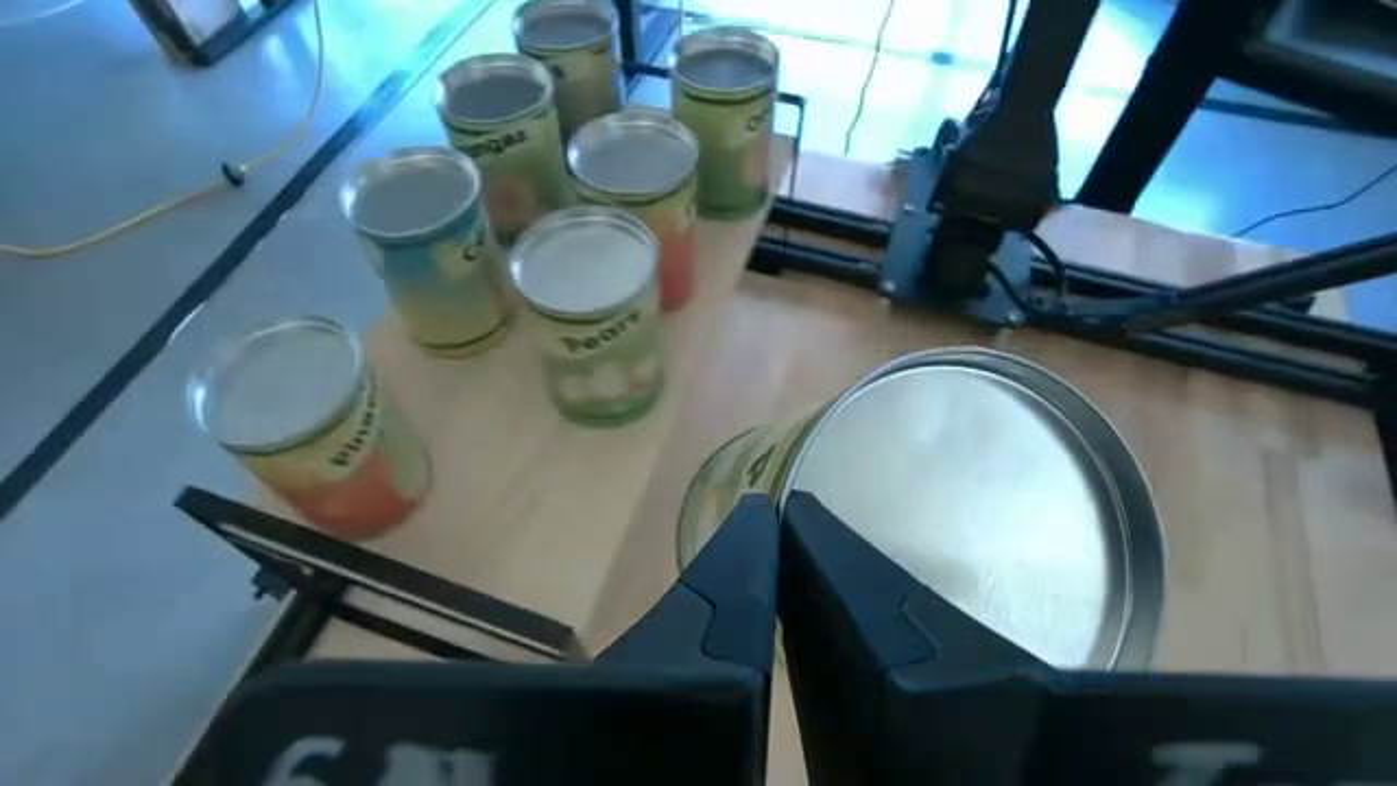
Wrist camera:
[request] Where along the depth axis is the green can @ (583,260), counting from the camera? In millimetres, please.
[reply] Approximately 332 mm.
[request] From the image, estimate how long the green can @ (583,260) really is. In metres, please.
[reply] Probably 0.112 m.
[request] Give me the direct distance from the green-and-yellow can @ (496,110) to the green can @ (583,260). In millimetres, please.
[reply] That's roughly 142 mm.
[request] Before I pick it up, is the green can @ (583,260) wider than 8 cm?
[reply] Nope.
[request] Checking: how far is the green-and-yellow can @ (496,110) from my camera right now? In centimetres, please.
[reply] Approximately 40.6 cm.
